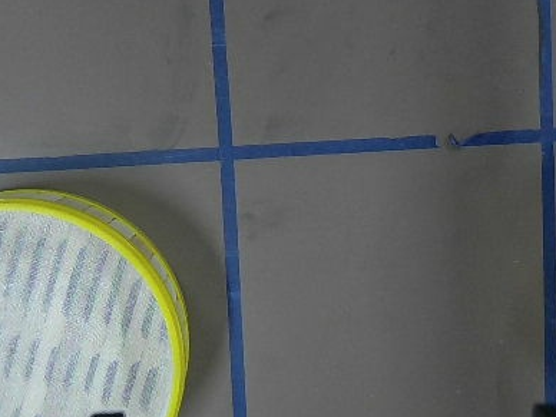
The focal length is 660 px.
Relative to the camera, the spot at [96, 303] sits at a depth of 45.5 centimetres.
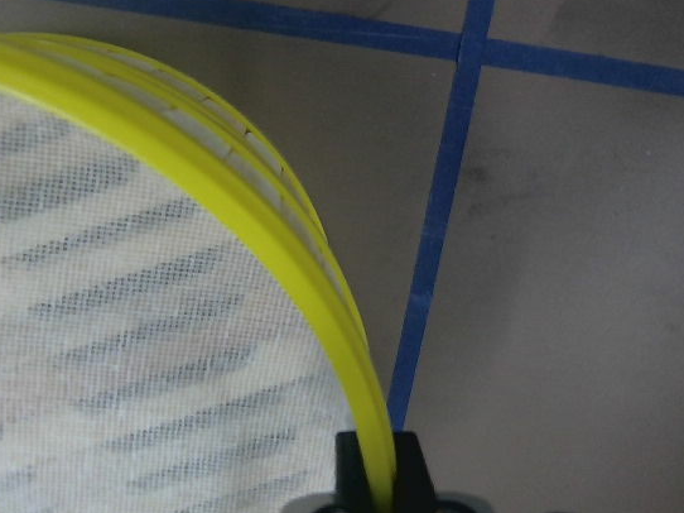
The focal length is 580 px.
Relative to the camera, the spot at [347, 28] sits at a depth of 21.6 centimetres.
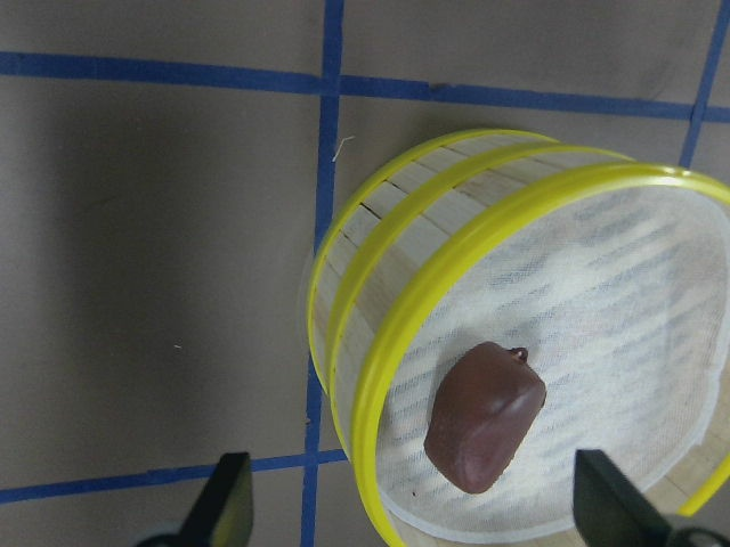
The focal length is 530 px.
Relative to the camera, the spot at [657, 451] sits at a depth of 29.8 centimetres.
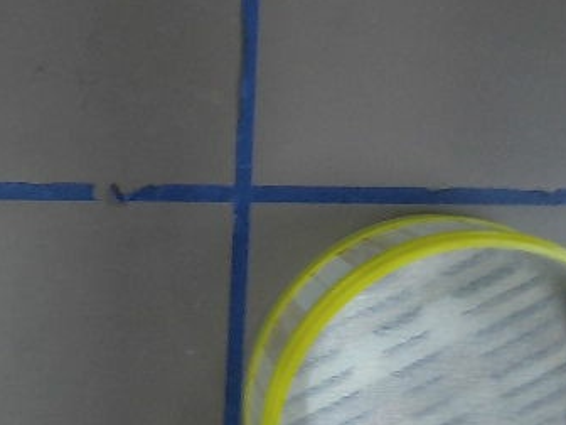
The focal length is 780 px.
Relative to the camera, the spot at [125, 366] sits at a depth of 44.5 centimetres.
